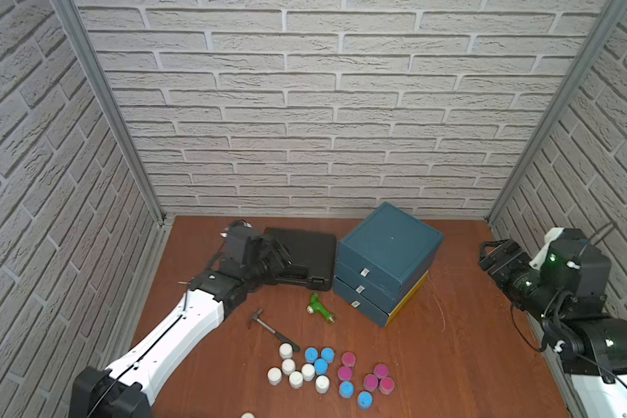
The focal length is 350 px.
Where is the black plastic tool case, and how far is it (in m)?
(285, 256), 0.749 m
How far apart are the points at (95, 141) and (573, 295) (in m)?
1.05
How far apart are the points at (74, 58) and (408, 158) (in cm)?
91.7
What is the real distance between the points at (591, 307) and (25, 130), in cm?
97.6
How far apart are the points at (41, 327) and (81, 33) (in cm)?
65.9
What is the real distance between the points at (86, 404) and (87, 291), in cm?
54.6
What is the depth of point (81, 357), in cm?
85.6
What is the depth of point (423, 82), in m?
0.90
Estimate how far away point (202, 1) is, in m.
0.77
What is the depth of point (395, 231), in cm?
90.9
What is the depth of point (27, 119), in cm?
67.0
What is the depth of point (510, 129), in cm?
100.9
